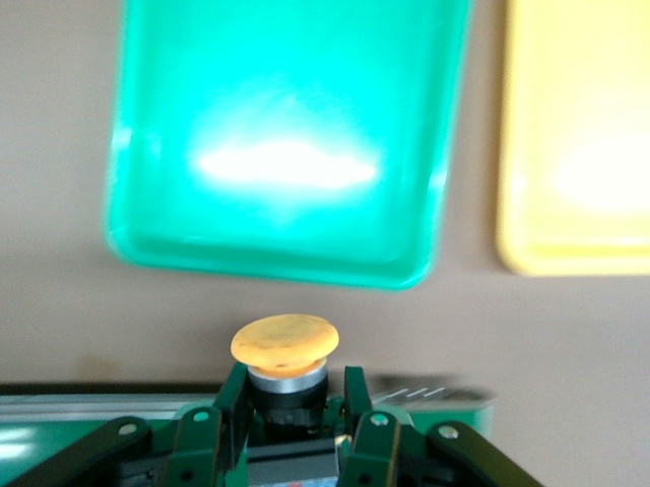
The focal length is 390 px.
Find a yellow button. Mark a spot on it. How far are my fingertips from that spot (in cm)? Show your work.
Where the fingertips would meet: pixel (301, 388), depth ≈ 16.4 cm
Yellow button: pixel (285, 345), depth ≈ 14.4 cm
Forward = object depth − fingertip depth = 14.4 − 16.4 = -2.0 cm
Right of the fingertips ≈ -0.5 cm
Down from the fingertips ≈ -2.3 cm
Total distance = √(forward² + right² + down²) = √((-2.0)² + (-0.5)² + (-2.3)²) = 3.1 cm
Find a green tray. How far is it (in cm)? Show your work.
Pixel: (282, 129)
Edges: (115, 116), (450, 146)
Span in pixels = √((450 − 115)² + (146 − 116)²) = 336 px
Real span ≈ 25.6 cm
Distance from the camera = focal length × real span ÷ span in pixels = 390 × 25.6 ÷ 336 = 29.7 cm
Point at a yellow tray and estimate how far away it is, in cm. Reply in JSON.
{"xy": [574, 178], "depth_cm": 35.9}
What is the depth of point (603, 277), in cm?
37.6
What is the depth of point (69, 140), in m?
0.296
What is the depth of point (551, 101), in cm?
34.9
